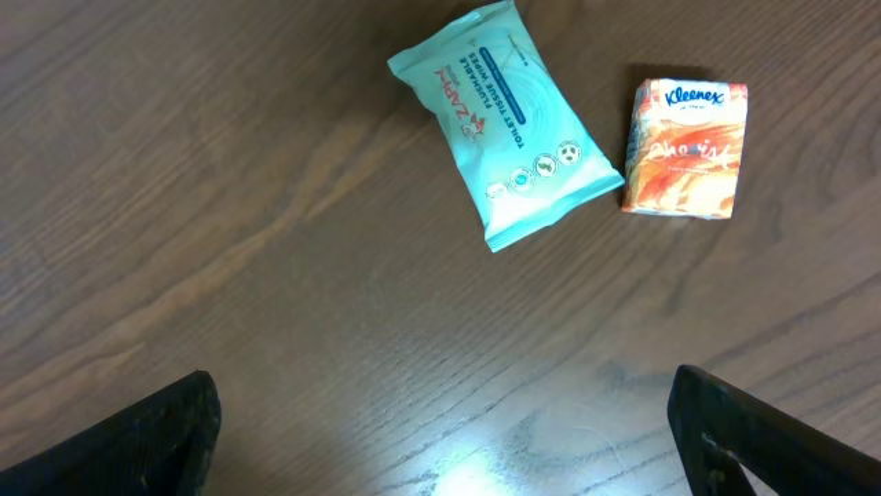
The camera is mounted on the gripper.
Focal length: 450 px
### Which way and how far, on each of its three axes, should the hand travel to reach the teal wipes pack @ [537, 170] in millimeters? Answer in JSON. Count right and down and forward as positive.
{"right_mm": 56, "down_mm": -5, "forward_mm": 175}

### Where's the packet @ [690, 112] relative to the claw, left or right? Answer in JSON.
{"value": "right"}

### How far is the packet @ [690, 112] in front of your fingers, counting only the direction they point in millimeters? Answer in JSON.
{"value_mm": 177}

